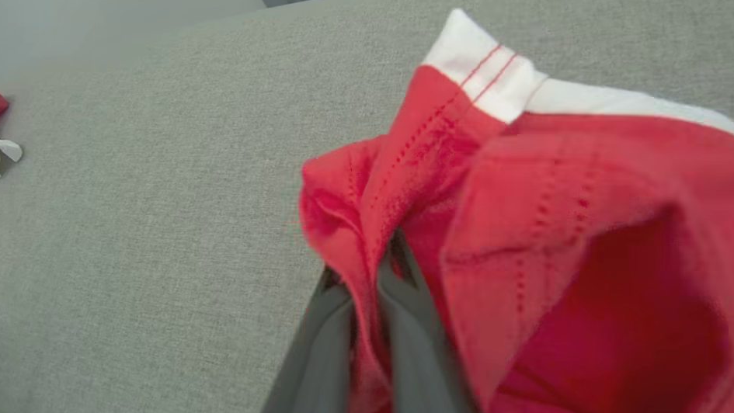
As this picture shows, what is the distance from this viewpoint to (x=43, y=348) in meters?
0.260

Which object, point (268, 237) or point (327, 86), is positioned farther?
point (327, 86)

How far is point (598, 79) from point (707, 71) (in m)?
0.051

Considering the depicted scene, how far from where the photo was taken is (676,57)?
0.200 m

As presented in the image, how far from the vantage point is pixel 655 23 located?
0.212 metres

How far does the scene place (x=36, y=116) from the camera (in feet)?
1.287

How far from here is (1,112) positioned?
0.431 meters

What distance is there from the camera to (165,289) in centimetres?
24.0

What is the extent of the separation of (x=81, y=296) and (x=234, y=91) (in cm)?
18.6

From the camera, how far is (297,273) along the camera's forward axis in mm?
215

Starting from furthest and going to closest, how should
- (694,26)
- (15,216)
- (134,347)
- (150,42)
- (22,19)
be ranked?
(22,19) > (150,42) > (15,216) > (134,347) > (694,26)

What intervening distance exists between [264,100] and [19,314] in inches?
9.97

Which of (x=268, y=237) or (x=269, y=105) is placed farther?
(x=269, y=105)

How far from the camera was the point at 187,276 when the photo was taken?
238mm

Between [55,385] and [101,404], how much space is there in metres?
0.049

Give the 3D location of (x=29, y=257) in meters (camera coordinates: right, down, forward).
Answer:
(-0.279, 0.042, 0.300)

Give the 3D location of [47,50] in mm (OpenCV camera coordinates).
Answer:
(-717, -352, 810)

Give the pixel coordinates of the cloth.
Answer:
(558, 234)
